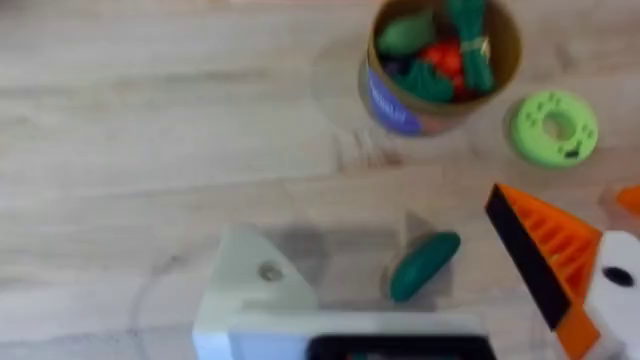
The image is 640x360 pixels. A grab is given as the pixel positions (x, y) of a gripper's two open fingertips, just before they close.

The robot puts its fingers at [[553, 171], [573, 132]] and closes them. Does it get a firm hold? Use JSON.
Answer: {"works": false, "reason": "finger_hits_object"}

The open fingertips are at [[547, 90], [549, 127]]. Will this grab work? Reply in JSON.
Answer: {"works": true}

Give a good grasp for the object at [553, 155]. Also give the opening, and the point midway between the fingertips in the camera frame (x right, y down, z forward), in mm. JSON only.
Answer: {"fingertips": [[548, 131], [578, 172]], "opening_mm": 54, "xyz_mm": [273, -36, 403]}

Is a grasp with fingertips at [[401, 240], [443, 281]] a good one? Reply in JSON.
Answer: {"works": true}

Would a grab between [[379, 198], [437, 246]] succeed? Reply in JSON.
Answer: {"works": false, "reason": "finger_hits_object"}

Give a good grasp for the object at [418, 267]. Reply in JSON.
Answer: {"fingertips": [[401, 244], [438, 282]]}

